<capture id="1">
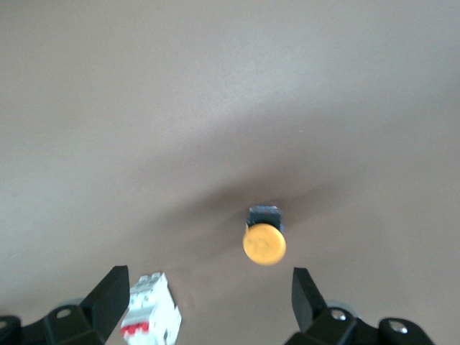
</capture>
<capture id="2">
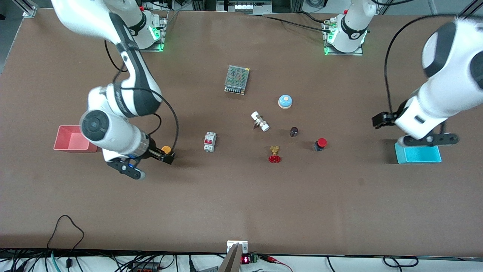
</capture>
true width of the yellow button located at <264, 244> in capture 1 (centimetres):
3.7
